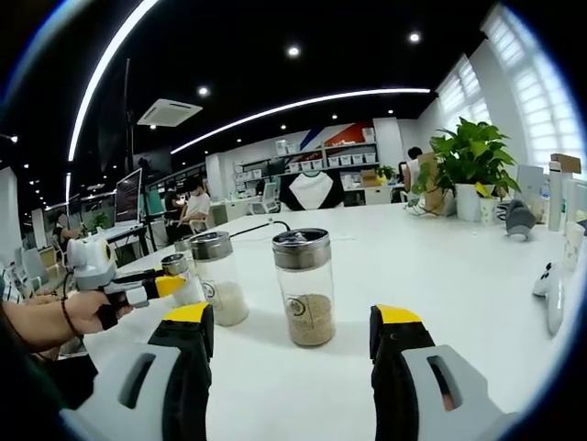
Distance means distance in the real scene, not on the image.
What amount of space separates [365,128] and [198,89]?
13.592ft

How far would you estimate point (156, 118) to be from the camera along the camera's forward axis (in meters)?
2.349

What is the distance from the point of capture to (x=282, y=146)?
5.166 metres

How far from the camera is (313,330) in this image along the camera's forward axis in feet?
0.559

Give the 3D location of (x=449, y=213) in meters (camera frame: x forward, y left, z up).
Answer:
(0.565, -0.616, 0.027)

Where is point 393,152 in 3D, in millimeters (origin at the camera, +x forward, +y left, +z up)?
(4231, -2596, 1743)

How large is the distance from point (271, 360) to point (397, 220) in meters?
0.643

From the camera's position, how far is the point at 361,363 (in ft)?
0.456

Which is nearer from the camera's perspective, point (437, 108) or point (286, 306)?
point (286, 306)

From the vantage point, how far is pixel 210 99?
9.466 ft

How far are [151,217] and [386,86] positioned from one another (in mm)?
4618

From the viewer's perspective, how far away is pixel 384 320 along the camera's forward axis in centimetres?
8.3

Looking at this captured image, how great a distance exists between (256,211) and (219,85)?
2414mm

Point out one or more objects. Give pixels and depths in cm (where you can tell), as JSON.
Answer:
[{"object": "potted plant", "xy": [472, 161]}, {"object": "small bottle", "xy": [176, 272], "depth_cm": 25.0}, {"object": "white-grain jar", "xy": [218, 277], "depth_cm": 21.5}]

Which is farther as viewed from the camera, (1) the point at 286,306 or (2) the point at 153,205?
(2) the point at 153,205

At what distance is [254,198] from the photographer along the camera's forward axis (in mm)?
3902

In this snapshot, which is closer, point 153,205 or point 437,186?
point 437,186

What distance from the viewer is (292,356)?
0.543ft
